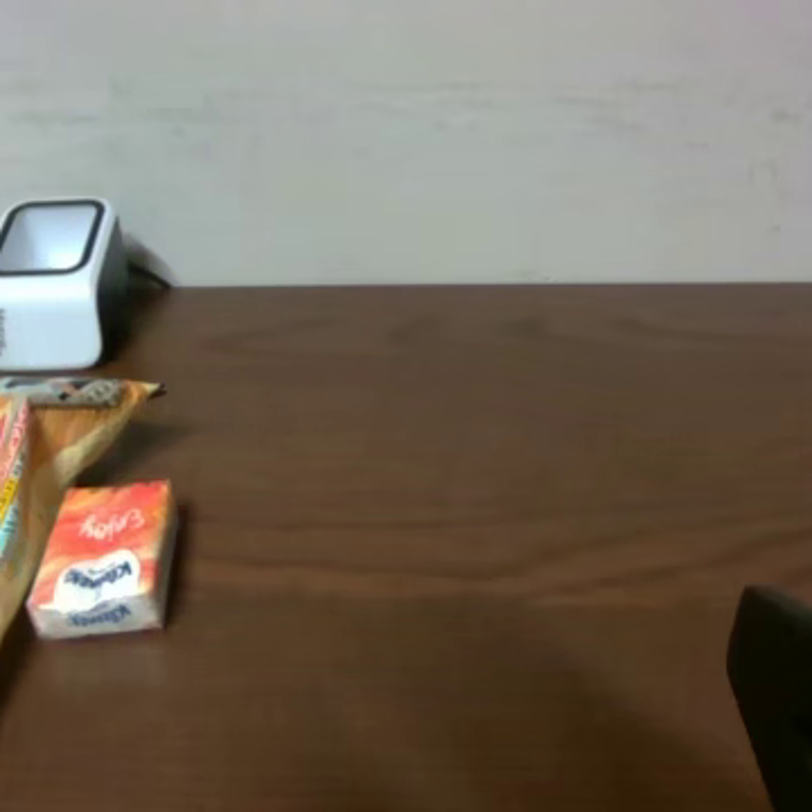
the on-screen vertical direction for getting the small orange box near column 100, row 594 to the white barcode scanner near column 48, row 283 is up
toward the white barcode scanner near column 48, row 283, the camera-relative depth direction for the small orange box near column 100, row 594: farther
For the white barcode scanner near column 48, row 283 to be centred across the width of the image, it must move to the right.
